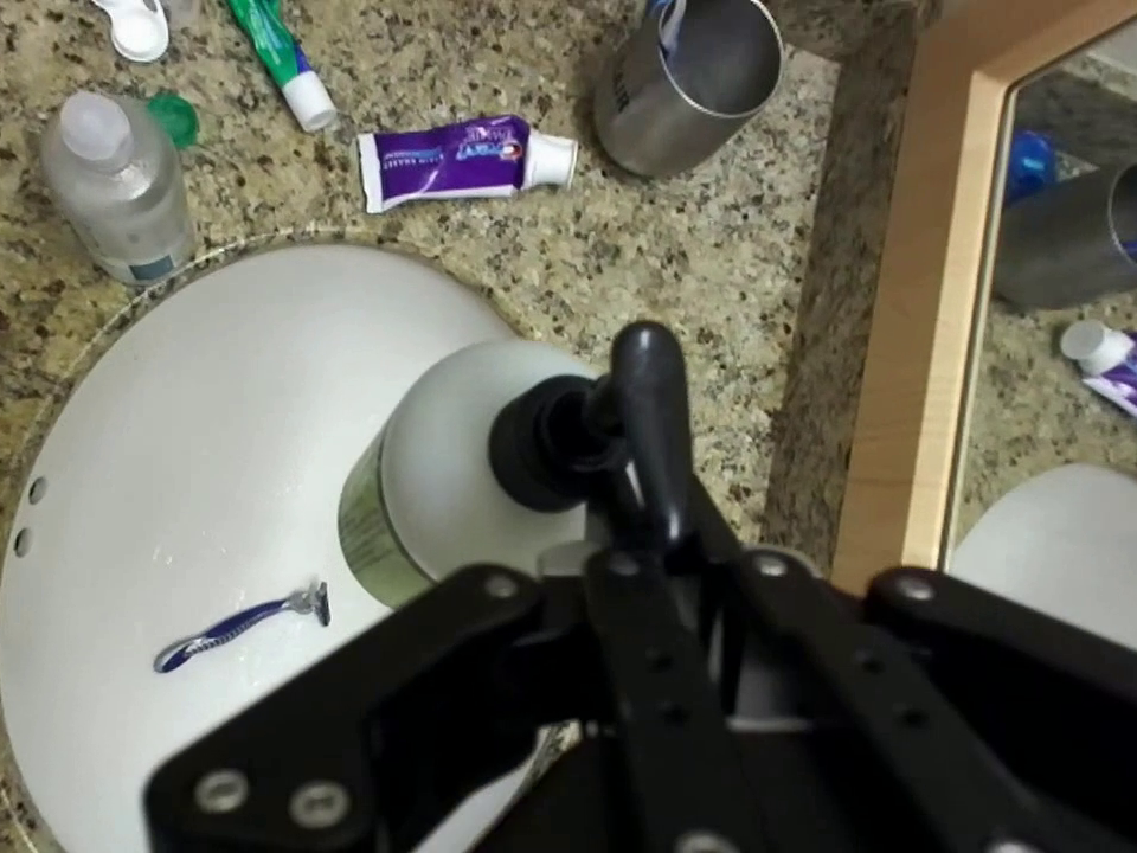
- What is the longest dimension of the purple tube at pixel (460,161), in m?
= 0.134
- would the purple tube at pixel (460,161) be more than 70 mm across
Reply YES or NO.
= NO
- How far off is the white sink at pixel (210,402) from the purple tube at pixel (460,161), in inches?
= 8.2
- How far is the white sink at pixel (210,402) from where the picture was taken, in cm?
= 52.0
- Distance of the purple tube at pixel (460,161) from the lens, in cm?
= 52.7
